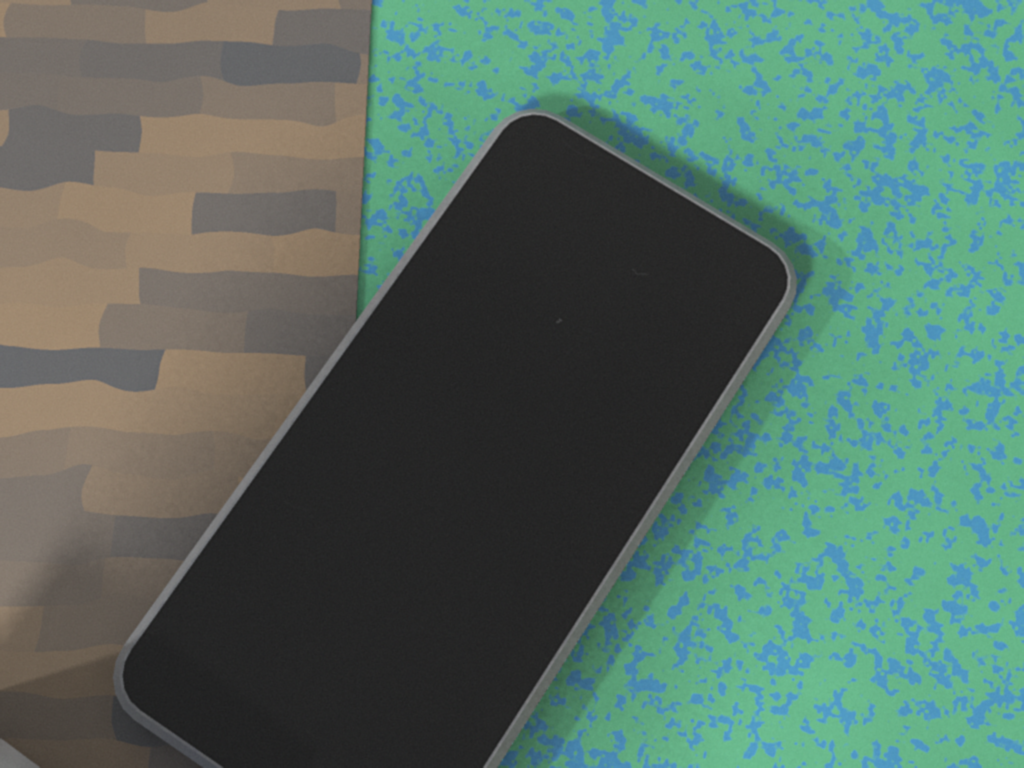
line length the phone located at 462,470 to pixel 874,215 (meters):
0.10
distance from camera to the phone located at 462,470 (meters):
0.30
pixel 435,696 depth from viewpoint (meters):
0.29
